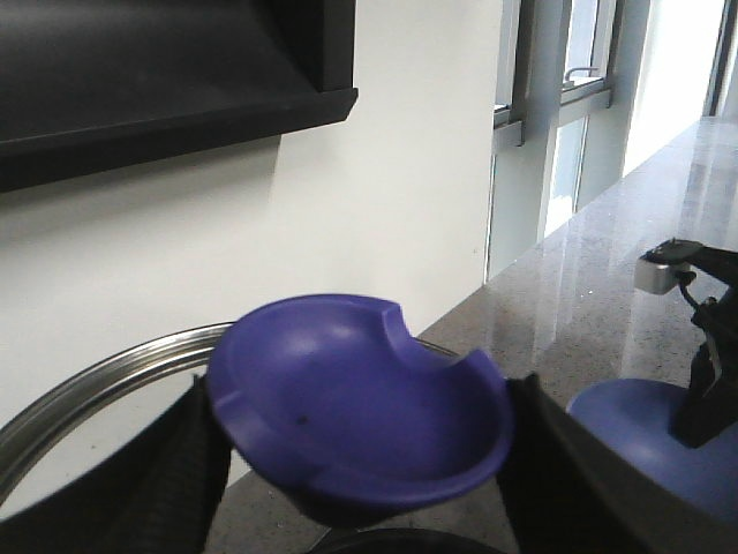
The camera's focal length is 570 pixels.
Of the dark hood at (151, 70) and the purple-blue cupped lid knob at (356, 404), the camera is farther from the dark hood.
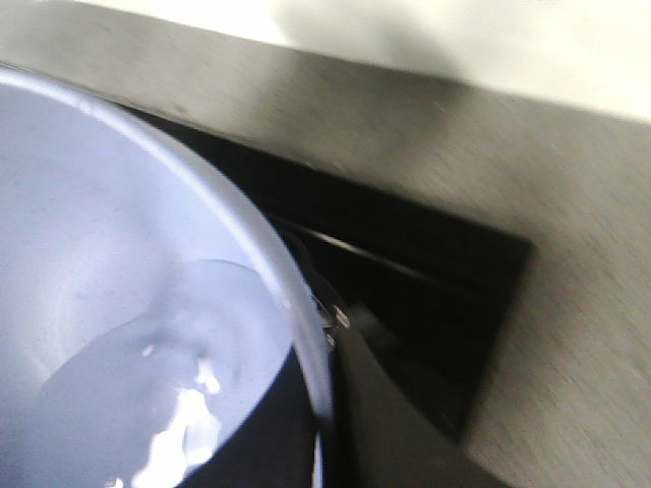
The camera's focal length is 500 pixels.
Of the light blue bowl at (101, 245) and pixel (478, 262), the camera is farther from pixel (478, 262).
